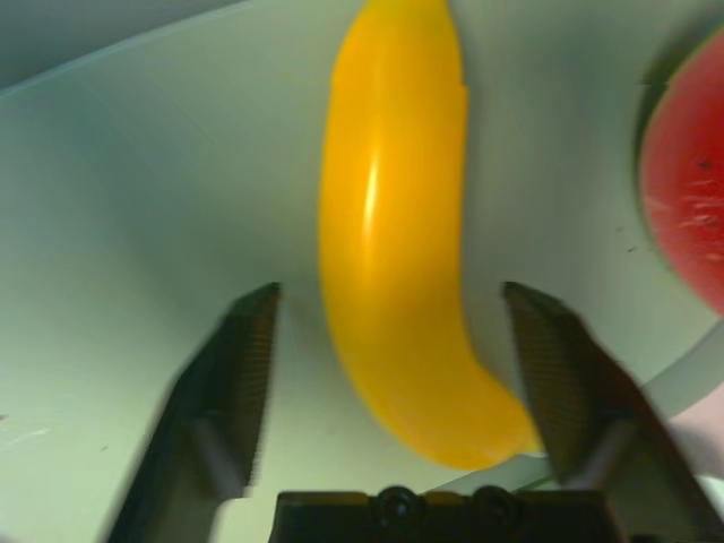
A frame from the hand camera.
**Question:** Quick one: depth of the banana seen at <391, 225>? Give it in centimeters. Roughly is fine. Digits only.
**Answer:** 11

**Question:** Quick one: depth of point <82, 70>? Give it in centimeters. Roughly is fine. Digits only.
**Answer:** 11

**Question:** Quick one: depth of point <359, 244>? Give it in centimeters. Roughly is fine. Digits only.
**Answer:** 12

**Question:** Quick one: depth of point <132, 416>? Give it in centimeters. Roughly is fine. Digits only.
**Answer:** 14

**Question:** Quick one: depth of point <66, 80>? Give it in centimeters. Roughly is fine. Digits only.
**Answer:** 11

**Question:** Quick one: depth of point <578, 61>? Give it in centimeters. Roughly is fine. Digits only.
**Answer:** 13

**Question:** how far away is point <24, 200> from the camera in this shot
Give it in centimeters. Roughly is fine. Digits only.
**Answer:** 11

